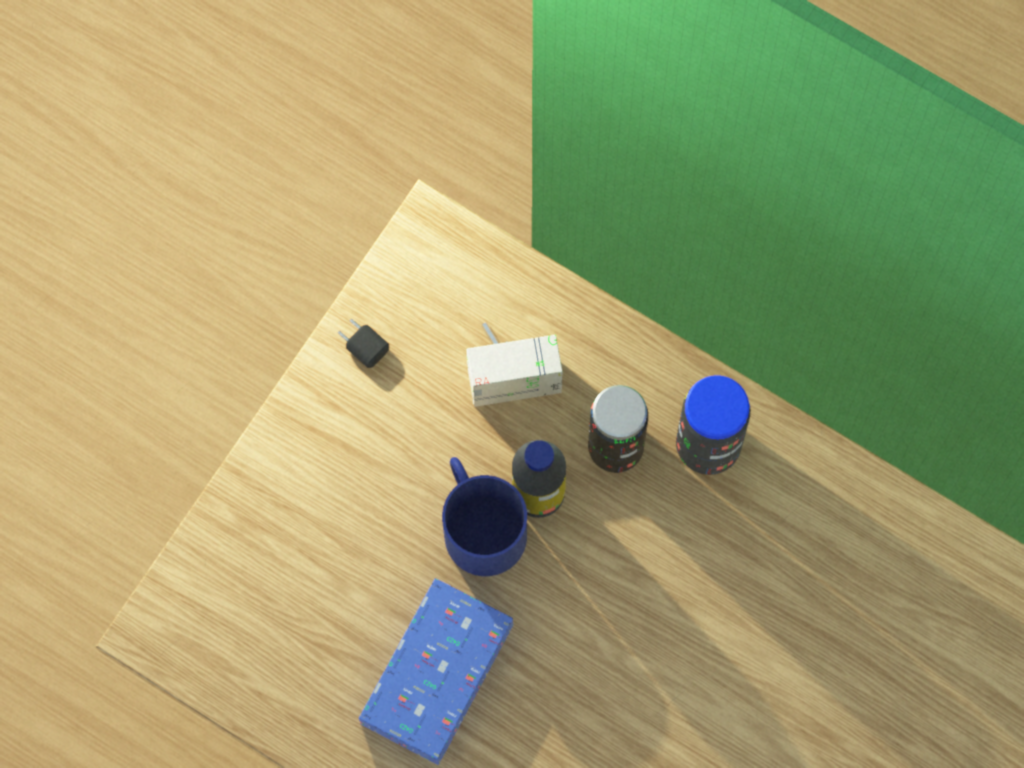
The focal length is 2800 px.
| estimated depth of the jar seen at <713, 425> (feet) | 9.5 |
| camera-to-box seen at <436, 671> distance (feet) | 9.6 |
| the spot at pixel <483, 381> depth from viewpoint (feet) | 9.8 |
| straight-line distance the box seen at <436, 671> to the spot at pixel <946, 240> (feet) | 2.4 |
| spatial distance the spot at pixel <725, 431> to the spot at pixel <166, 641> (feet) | 2.1 |
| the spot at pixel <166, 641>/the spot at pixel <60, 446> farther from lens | spot at pixel <60, 446> |
